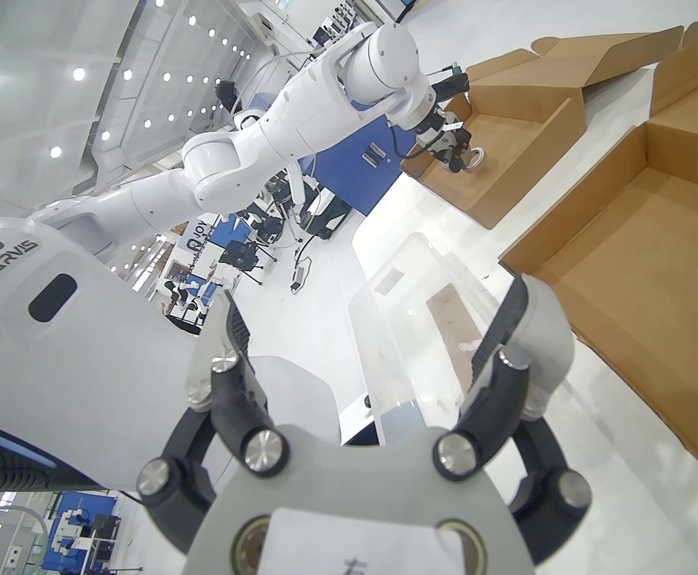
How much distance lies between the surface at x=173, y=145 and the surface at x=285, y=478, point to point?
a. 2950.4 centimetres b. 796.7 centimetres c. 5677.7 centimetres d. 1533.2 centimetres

b

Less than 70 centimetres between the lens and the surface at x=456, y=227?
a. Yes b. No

a

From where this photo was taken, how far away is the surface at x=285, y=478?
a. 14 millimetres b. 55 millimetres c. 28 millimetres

b

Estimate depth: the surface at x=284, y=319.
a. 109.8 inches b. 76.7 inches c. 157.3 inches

a

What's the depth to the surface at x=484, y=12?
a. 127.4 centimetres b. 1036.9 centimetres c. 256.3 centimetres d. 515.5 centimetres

c

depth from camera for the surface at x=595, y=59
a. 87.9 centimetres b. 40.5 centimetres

b

